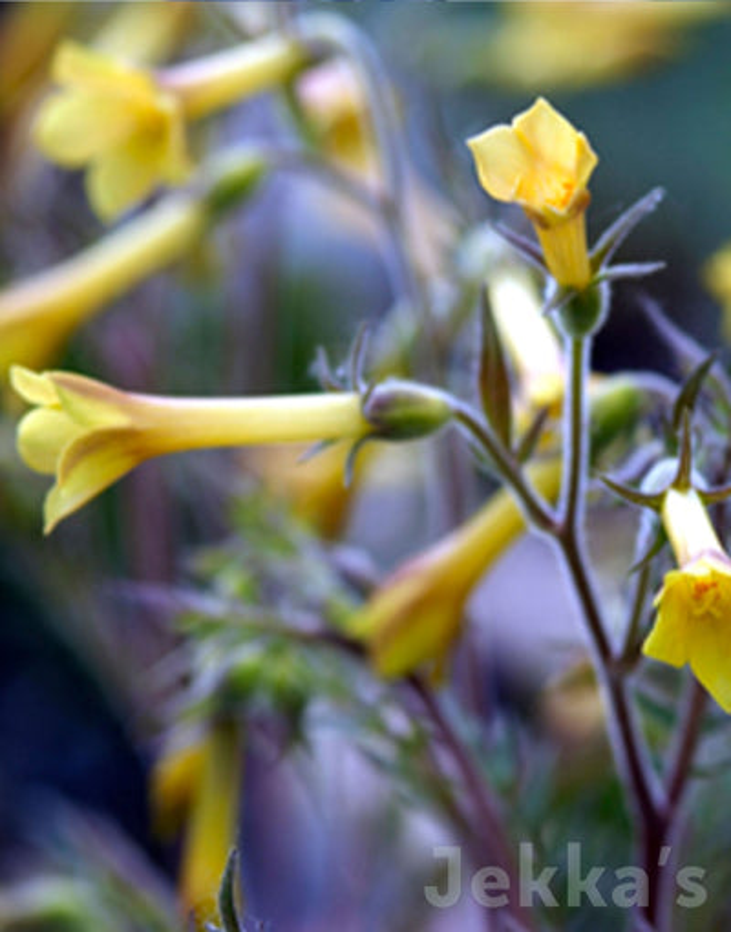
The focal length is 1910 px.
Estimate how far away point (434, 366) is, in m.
0.212
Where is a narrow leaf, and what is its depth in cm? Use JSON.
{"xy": [494, 375], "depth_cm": 15.5}
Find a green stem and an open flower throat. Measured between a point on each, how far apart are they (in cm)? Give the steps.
Green stem: pixel (600, 638), depth: about 15.4 cm
Open flower throat: pixel (543, 183), depth: about 14.0 cm
Offset in the image plane: about 3.5 cm
Depth offset = 15.4 - 14.0 = 1.4 cm
Distance = sqrt(offset in the image plane^2 + depth offset^2) = sqrt(3.5^2 + 1.4^2) = 3.8 cm
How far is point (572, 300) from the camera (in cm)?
14.3
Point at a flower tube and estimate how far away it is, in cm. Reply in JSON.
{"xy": [154, 428], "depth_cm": 15.6}
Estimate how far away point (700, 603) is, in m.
0.137
